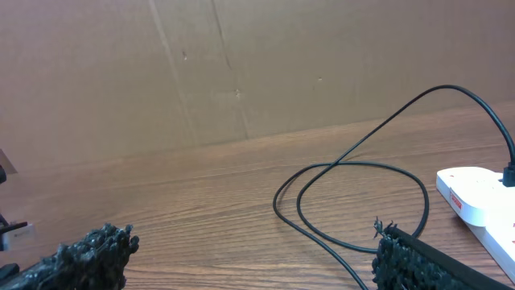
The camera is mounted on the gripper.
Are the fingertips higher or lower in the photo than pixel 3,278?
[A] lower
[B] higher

B

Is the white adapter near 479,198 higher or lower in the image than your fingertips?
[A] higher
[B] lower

A

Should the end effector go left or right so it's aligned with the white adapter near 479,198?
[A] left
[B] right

B

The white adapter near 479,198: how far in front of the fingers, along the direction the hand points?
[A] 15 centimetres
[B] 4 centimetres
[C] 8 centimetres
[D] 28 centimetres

A

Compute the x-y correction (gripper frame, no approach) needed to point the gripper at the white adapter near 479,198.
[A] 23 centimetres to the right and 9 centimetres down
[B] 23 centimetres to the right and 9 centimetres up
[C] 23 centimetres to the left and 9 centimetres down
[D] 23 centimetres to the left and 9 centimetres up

A

